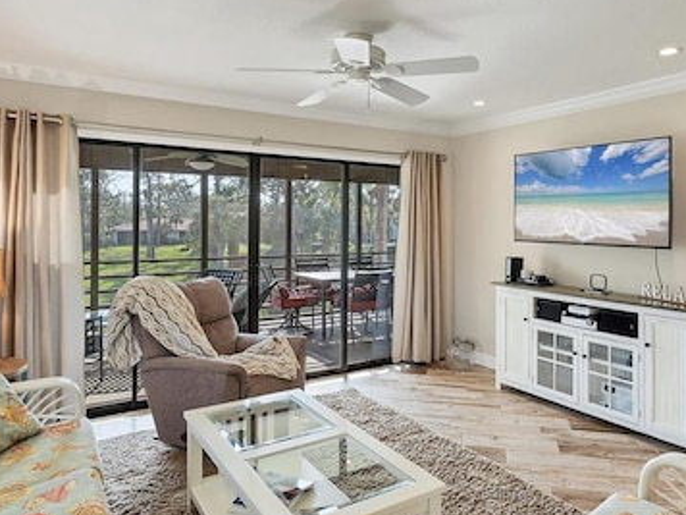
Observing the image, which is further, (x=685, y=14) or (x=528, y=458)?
(x=528, y=458)

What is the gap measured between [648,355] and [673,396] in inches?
10.3

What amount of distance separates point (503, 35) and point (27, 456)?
2935 mm

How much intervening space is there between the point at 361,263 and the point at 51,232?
2590mm

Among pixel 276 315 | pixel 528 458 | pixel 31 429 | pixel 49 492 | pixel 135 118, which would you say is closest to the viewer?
pixel 49 492

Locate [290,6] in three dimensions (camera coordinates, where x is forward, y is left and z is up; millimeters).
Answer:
(2313, 240, 1182)

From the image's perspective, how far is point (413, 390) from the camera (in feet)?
14.2

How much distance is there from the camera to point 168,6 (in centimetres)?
238

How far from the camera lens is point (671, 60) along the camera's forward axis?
2.88 metres

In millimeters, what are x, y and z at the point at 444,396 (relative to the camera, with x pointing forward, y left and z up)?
(4172, -843, -1106)

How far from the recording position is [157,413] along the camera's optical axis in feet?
10.7

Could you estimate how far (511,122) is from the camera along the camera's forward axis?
14.8 ft

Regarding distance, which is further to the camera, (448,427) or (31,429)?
(448,427)

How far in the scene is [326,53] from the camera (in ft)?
9.64

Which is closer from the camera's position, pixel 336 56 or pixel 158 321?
pixel 336 56

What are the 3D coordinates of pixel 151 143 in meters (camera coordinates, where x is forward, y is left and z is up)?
(3.92, 1.43, 0.88)

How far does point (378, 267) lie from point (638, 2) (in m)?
3.42

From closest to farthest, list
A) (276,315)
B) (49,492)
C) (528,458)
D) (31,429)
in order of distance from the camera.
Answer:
(49,492) → (31,429) → (528,458) → (276,315)

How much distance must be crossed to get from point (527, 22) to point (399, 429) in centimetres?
262

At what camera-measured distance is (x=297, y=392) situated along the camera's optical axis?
9.74 feet

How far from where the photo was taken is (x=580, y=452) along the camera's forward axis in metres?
3.11

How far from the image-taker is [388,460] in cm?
211

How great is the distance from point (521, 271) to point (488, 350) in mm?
1010
